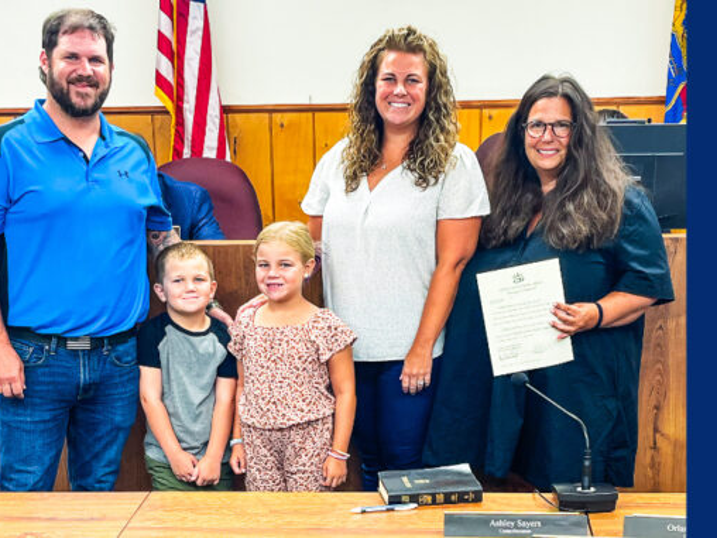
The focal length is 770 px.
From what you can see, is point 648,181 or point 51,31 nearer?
point 51,31

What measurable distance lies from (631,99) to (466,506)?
12.2ft

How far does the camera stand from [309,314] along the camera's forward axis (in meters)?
1.98

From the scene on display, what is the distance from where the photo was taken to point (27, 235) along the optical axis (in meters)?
1.79

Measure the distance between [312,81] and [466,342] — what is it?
297 centimetres

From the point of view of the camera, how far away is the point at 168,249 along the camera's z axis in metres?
2.04

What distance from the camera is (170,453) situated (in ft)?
6.48

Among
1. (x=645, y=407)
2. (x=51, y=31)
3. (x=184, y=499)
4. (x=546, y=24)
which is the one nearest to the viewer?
(x=184, y=499)

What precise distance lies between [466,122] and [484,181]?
8.76ft

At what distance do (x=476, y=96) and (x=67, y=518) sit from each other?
3.74 meters

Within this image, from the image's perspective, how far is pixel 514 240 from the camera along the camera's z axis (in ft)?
6.41

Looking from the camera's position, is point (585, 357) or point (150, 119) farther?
point (150, 119)

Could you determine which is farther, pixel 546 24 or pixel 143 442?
pixel 546 24

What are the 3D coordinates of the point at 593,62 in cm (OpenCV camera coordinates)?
(138, -121, 462)

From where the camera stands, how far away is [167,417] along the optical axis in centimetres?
199

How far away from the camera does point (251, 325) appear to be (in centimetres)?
200

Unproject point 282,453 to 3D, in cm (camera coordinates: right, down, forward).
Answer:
(-19, 47, 198)

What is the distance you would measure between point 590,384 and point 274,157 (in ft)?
10.4

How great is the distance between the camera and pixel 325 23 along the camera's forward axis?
4.57m

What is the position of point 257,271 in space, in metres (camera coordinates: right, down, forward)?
(-0.26, 0.01, 1.98)

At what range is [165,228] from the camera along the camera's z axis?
2067 mm

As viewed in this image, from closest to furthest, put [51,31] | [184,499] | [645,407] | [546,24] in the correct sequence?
[184,499]
[51,31]
[645,407]
[546,24]

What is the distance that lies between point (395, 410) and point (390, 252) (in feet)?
1.35
